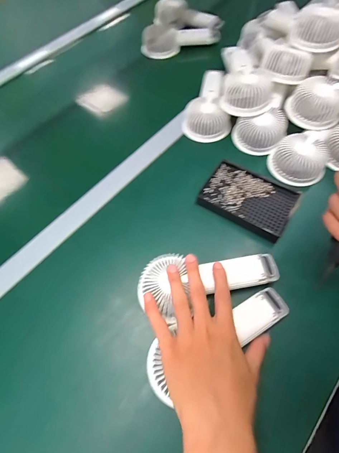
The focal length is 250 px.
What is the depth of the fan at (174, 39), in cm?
61.0
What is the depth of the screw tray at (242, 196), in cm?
39.5
